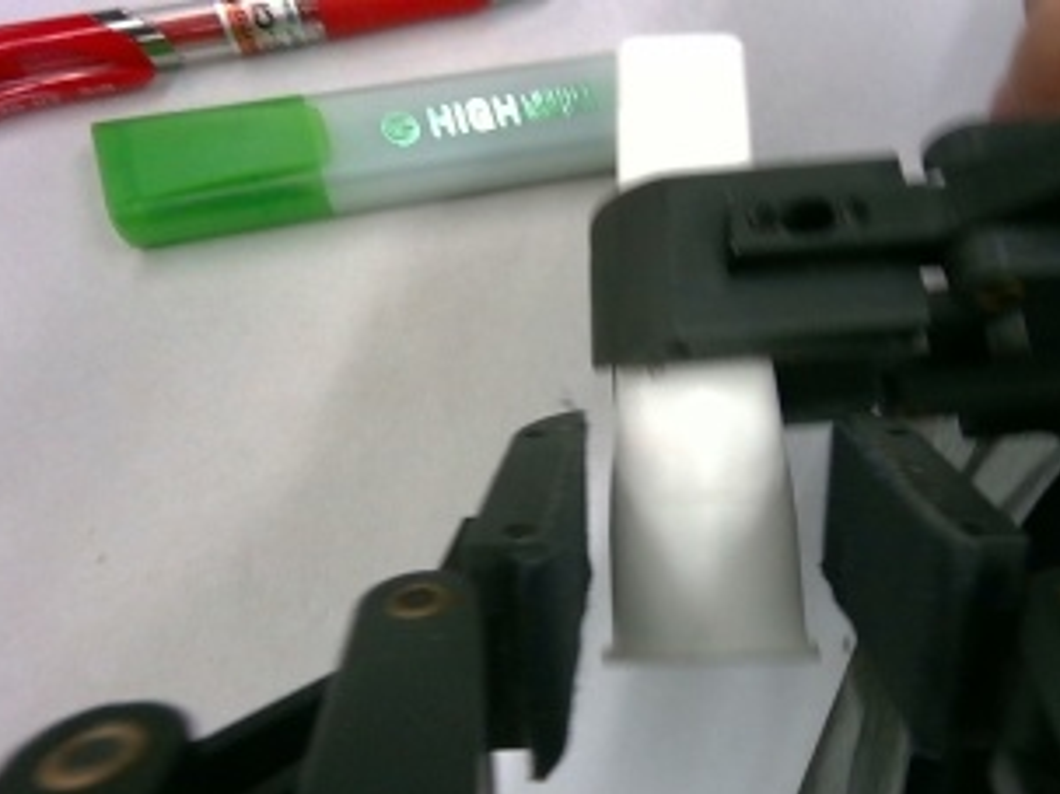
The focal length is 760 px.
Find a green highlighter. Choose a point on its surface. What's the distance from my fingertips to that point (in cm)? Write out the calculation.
Where the fingertips would meet: pixel (711, 470), depth ≈ 11.4 cm
Green highlighter: pixel (295, 159), depth ≈ 15.0 cm
Ahead = object depth - fingertip depth = 15.0 - 11.4 = 3.6 cm
Right of the fingertips ≈ -7.9 cm
Down from the fingertips ≈ -5.9 cm
Straight-line distance = sqrt(ahead^2 + right^2 + down^2) = sqrt(3.6^2 + (-7.9)^2 + (-5.9)^2) = 10.5 cm
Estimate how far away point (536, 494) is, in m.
0.077
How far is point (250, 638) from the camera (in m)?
0.143
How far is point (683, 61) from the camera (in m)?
0.092
